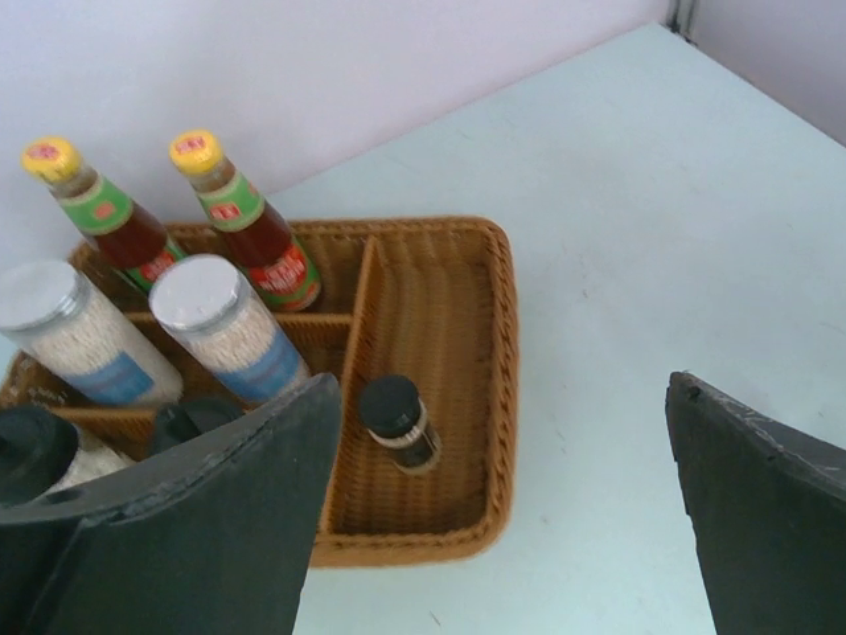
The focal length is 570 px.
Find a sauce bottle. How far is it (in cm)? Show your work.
Pixel: (255, 232)
Edges: (221, 236), (268, 205)
Apparent size = √((268 - 221)² + (236 - 205)²) = 56 px
True size ≈ 4.2 cm
Depth = focal length · true size / apparent size = 570 · 4.2 / 56 = 42.8 cm
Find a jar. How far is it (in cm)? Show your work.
Pixel: (49, 310)
Edges: (59, 376), (114, 305)
Apparent size = √((114 - 59)² + (376 - 305)²) = 90 px
True size ≈ 6.2 cm
Depth = focal length · true size / apparent size = 570 · 6.2 / 90 = 39.3 cm
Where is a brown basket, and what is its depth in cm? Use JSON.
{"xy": [414, 316], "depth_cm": 53.0}
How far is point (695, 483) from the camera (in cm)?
12.7
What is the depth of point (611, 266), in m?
0.562
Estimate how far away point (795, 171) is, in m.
0.625
